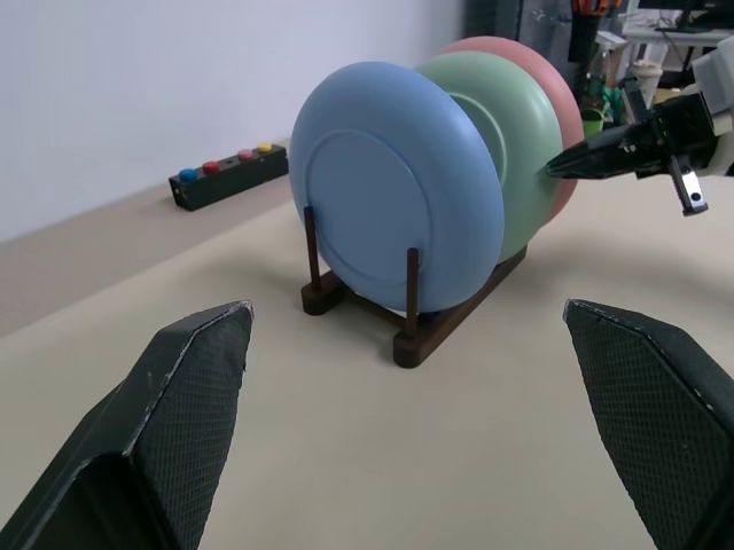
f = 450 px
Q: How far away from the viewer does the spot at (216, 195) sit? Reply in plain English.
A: Seen from the camera, the spot at (216, 195) lies at a depth of 0.617 meters.
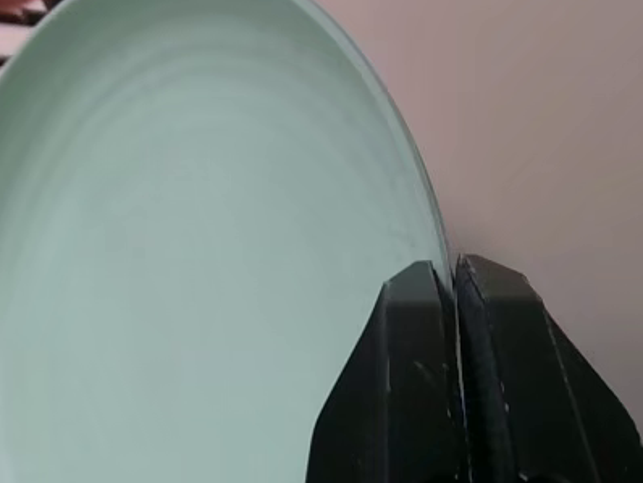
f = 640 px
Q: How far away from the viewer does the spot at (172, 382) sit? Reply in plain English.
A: Seen from the camera, the spot at (172, 382) lies at a depth of 0.169 meters.
